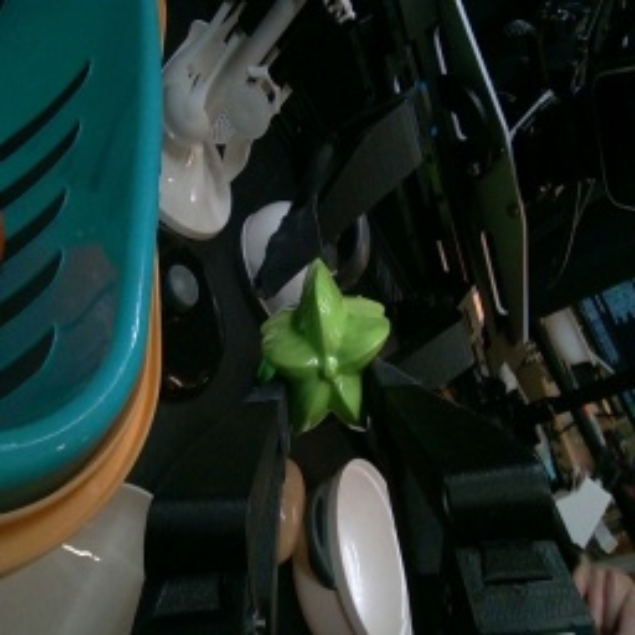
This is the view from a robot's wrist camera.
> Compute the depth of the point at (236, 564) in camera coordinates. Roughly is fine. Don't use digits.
seven centimetres
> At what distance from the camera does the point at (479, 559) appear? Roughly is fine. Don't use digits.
seven centimetres
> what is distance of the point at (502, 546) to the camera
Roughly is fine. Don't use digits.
seven centimetres
